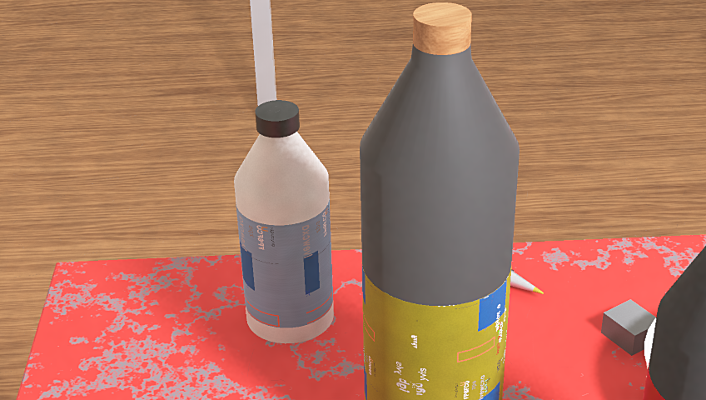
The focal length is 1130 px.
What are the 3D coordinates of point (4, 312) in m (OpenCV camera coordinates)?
(-0.635, 0.204, 2.064)

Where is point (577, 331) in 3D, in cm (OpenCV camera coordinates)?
(16.8, 9.8, 85.0)

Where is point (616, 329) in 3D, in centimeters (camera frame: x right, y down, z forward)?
(19.3, 9.5, 83.0)

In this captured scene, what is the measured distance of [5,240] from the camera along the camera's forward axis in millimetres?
2255

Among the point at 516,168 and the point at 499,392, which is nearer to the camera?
the point at 516,168

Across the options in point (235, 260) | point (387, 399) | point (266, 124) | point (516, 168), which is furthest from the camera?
point (235, 260)

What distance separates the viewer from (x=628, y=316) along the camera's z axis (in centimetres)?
83.3

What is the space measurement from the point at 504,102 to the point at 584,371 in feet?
6.300

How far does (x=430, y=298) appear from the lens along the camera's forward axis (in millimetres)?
629

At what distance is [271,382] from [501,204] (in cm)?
27.3

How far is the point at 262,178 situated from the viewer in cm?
77.8

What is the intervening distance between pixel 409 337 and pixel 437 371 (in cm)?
2.9

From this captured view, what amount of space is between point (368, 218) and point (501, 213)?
74 mm

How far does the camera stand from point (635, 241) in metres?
0.945

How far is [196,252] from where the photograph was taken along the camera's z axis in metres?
2.206

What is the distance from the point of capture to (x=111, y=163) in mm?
2493

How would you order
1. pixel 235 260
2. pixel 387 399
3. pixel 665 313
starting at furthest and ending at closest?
1. pixel 235 260
2. pixel 387 399
3. pixel 665 313

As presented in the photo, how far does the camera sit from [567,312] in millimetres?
868

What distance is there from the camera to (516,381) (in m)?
0.805

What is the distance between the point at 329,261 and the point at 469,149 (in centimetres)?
26.5

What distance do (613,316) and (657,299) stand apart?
6.5cm

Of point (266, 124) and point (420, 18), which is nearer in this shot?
point (420, 18)

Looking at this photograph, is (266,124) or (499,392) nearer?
(499,392)
